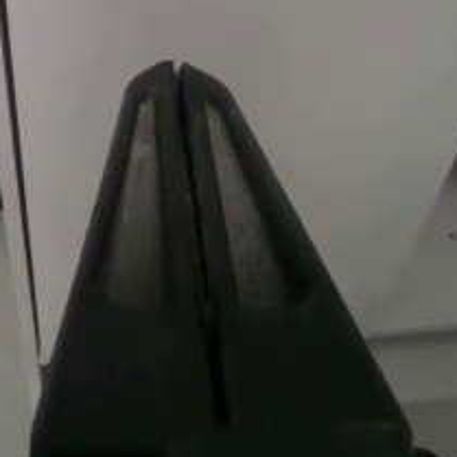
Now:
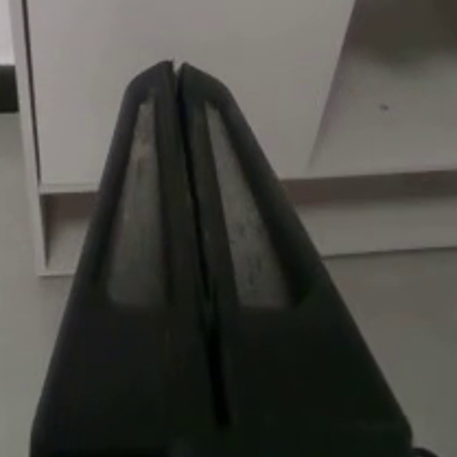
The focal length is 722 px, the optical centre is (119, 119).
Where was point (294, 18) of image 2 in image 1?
[367, 187]
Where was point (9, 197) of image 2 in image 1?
[0, 326]
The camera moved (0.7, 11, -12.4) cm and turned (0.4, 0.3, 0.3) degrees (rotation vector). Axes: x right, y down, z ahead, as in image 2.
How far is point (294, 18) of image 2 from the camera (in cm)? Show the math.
In image 1: (367, 187)
Lens distortion: small
Without the rotation = (367, 187) rotated by (-0.4, -0.3, -0.3) degrees = (363, 191)
Shift in y = 191 - 18 = 173 px
Pixels from centre = 191 - 119 = 72 px
Depth = (focal length * move down - pixels from centre * move ahead) / shift = (722 * 11 - 72 * (-12.4)) / 173 = (7942 - (-892.8)) / 173 = 8834.8 / 173 = 51.1 cm
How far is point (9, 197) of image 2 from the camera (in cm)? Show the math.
In image 1: (0, 326)
Lens distortion: small
Without the rotation = (0, 326) rotated by (-0.4, -0.3, -0.3) degrees = (-3, 332)
Shift in y = 332 - 197 = 135 px
Pixels from centre = 332 - 119 = 213 px
Depth = (focal length * move down - pixels from centre * move ahead) / shift = (722 * 11 - 213 * (-12.4)) / 135 = (7942 - (-2641.2)) / 135 = 10583.2 / 135 = 78.4 cm
